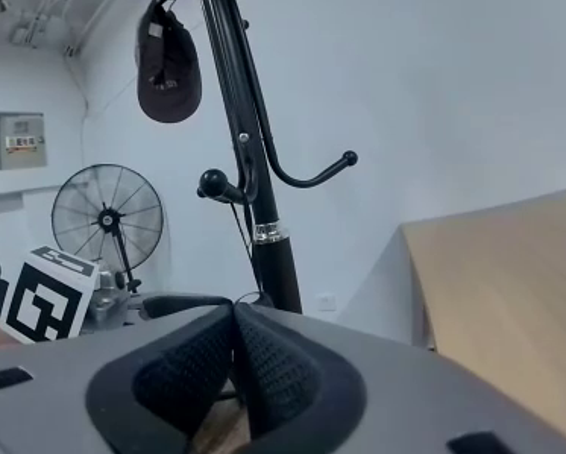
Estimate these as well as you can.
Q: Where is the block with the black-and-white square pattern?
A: In front of the fan, on the left
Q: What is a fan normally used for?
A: A fan is normally used to move air and keep people cool.
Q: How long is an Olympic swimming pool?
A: An Olympic swimming pool is 50 metres long.
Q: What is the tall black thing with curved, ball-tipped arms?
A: It looks like a coat stand.
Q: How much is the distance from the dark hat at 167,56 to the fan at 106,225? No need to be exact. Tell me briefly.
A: Around 157 centimeters, point to point.
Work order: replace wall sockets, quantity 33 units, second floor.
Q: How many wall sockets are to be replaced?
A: The work order calls for 33 wall sockets to be replaced.
